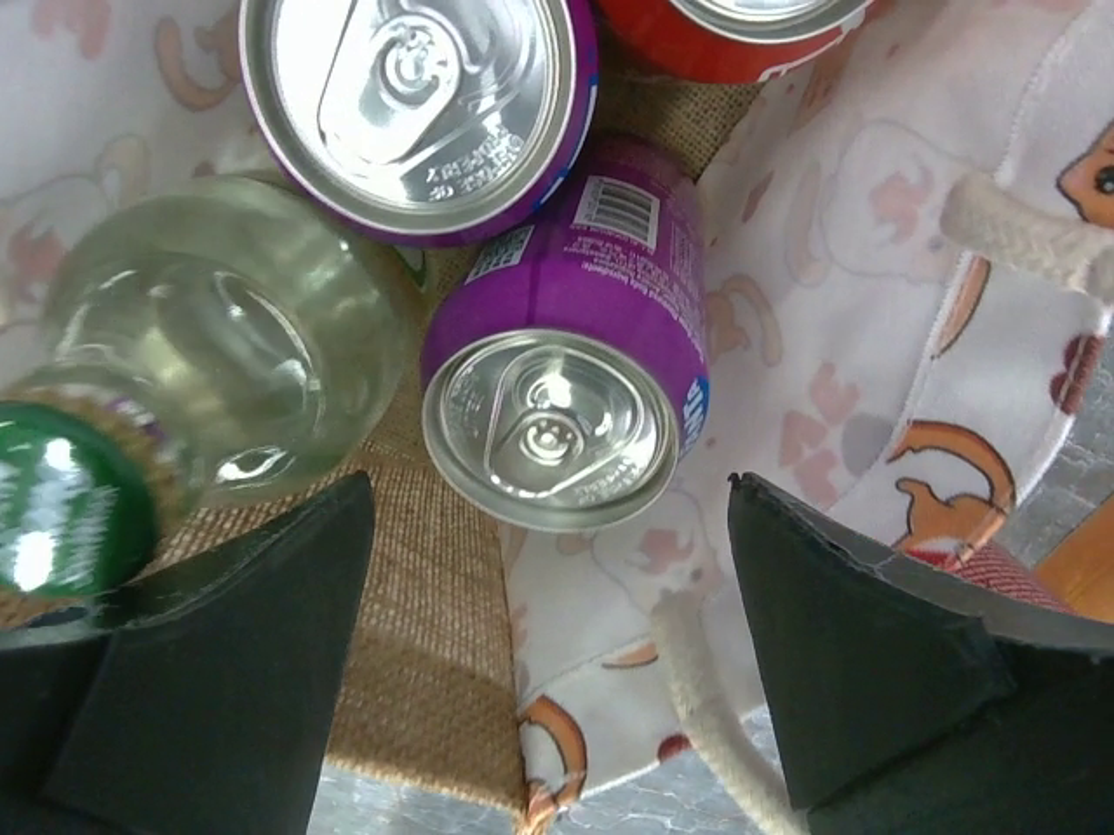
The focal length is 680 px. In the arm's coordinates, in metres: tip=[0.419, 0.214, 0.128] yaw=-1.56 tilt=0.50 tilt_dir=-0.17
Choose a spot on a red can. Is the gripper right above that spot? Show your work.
Red can: pixel (728, 42)
Where the gripper would land: (548, 496)
Gap right in the image ≈ 0.033 m
Gap up in the image ≈ 0.089 m
Image right, in the arm's axes = (cos(yaw), sin(yaw)) = (cos(-1.56), sin(-1.56)) = (0.011, -1.000)
Image up, in the arm's axes = (-sin(yaw), cos(yaw)) = (1.000, 0.011)
Move = gap right × image right + gap up × image up = 0.033 × (0.011, -1.000) + 0.089 × (1.000, 0.011) = (0.089, -0.032) m
New position = tip + move = (0.419, 0.214) + (0.089, -0.032) = (0.508, 0.182) m
Distance to move = √(0.089² + (-0.032)²) = 0.095 m
Lined up (within 0.02 m)? 0.095 ≥ 0.02, so no
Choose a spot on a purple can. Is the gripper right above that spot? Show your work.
Purple can: pixel (566, 357)
Where the gripper would land: (548, 496)
Gap right in the image ≈ 0.003 m
Gap up in the image ≈ 0.033 m
Image right, in the arm's axes = (cos(yaw), sin(yaw)) = (cos(-1.56), sin(-1.56)) = (0.011, -1.000)
Image up, in the arm's axes = (-sin(yaw), cos(yaw)) = (1.000, 0.011)
Move = gap right × image right + gap up × image up = 0.003 × (0.011, -1.000) + 0.033 × (1.000, 0.011) = (0.033, -0.003) m
New position = tip + move = (0.419, 0.214) + (0.033, -0.003) = (0.452, 0.211) m
Distance to move = √(0.033² + (-0.003)²) = 0.033 m
Lined up (within 0.02 m)? 0.033 ≥ 0.02, so no
